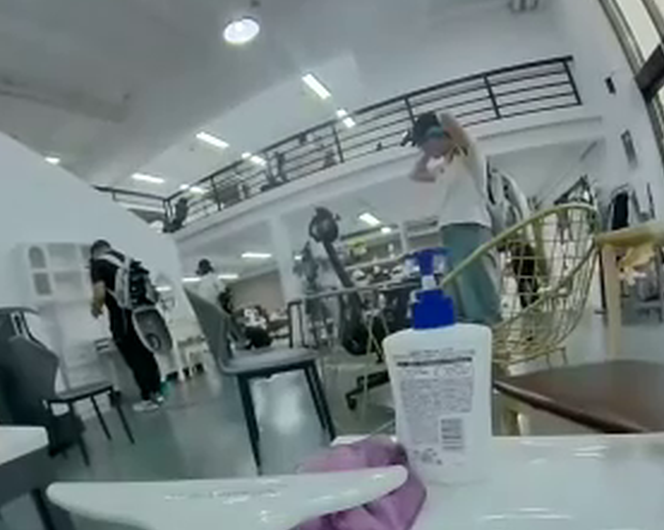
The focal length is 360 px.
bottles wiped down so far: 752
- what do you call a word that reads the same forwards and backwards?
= it's called a palindrome.
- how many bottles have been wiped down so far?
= 752 bottles
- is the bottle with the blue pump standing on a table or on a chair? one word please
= table
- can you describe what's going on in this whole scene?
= it's a big bright indoor space with white walls, ceiling lights and an upper level with a black railing. a white bottle with a blue pump top and some purple cloth are up close on a white surface, with several chairs behind them. a few people are standing around in the background, including one in dark clothes wearing a gear-like pack on their back.
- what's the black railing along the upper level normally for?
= it keeps people from falling off the edge of the upper floor.
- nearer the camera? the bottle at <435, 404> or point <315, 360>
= bottle at <435, 404>
